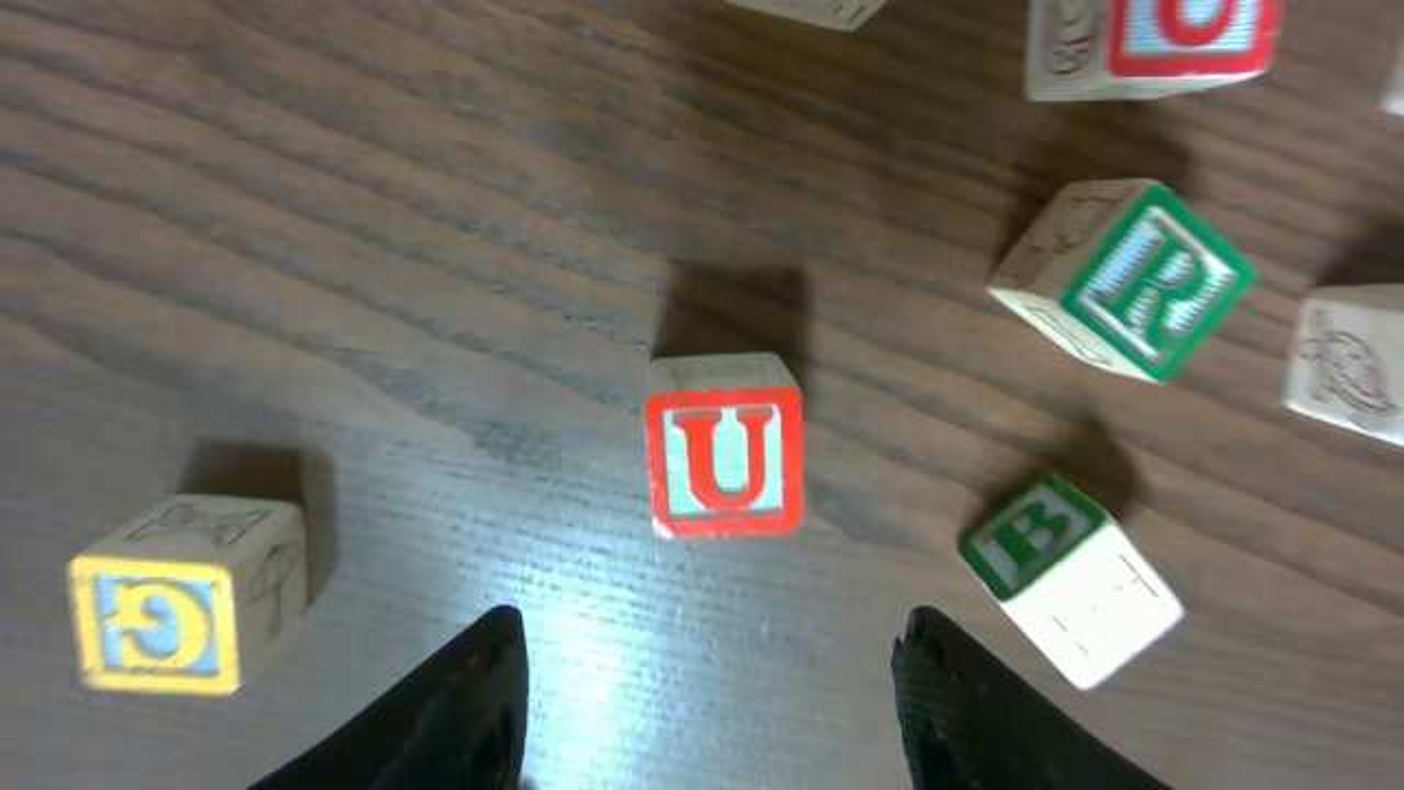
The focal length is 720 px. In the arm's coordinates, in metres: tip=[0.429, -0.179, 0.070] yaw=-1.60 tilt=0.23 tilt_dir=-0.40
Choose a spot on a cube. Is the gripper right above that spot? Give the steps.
Cube: at (725, 407)
Going straight down, the gripper lands at: (684, 512)
Gap right in the picture ≈ 0.007 m
Gap up in the picture ≈ 0.021 m
Picture right, in the arm's axes = (cos(yaw), sin(yaw)) = (cos(-1.60), sin(-1.60)) = (-0.029, -1.000)
Picture up, in the arm's axes = (-sin(yaw), cos(yaw)) = (1.000, -0.029)
Move = gap right × picture right + gap up × picture up = 0.007 × (-0.029, -1.000) + 0.021 × (1.000, -0.029) = (0.021, -0.008) m
Goal = tip + move = (0.429, -0.179) + (0.021, -0.008) = (0.450, -0.187) m
Length of the move = √(0.021² + (-0.008)²) = 0.022 m
Lined up (within 0.02 m)? 0.022 ≥ 0.02, so no
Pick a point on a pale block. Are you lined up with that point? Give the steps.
Pale block: at (1348, 343)
Going straight down, the gripper lands at: (684, 512)
Gap right in the picture ≈ 0.146 m
Gap up in the picture ≈ 0.030 m
Picture right, in the arm's axes = (cos(yaw), sin(yaw)) = (cos(-1.60), sin(-1.60)) = (-0.029, -1.000)
Picture up, in the arm's axes = (-sin(yaw), cos(yaw)) = (1.000, -0.029)
Move = gap right × picture right + gap up × picture up = 0.146 × (-0.029, -1.000) + 0.030 × (1.000, -0.029) = (0.026, -0.147) m
Goal = tip + move = (0.429, -0.179) + (0.026, -0.147) = (0.455, -0.326) m
Length of the move = √(0.026² + (-0.147)²) = 0.149 m
Lined up (within 0.02 m)? 0.149 ≥ 0.02, so no
